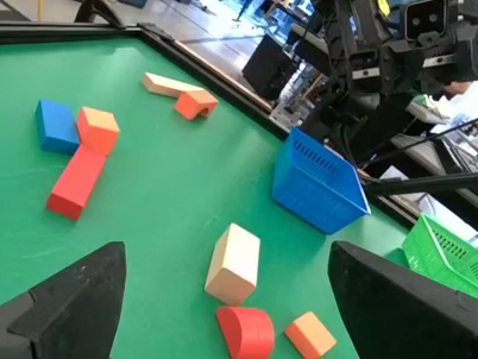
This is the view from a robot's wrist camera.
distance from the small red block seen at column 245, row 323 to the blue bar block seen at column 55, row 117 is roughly 240 millimeters
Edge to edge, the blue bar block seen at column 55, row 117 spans 31 millimeters.
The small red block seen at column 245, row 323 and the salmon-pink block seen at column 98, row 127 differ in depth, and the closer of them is the small red block.
